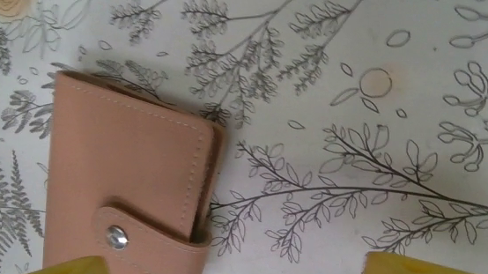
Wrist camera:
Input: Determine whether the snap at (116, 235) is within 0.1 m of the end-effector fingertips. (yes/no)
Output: yes
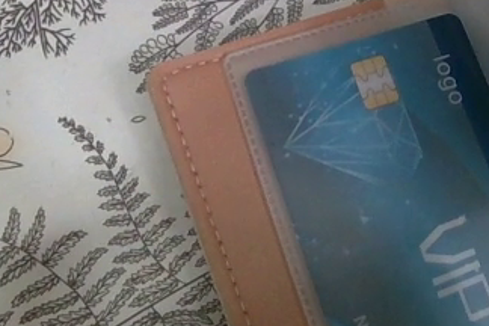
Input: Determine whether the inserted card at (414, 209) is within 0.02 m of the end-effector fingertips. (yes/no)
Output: no
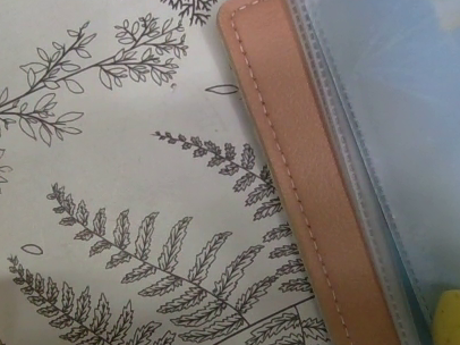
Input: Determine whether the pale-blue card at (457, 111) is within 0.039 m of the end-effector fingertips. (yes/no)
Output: no
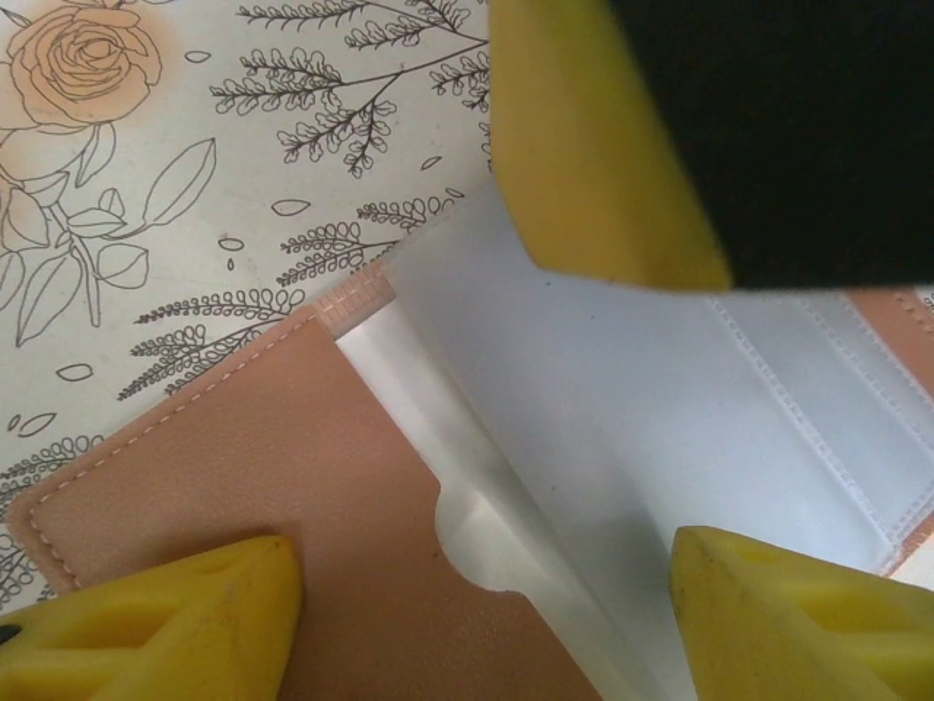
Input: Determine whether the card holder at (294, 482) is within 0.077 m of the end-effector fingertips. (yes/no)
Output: yes
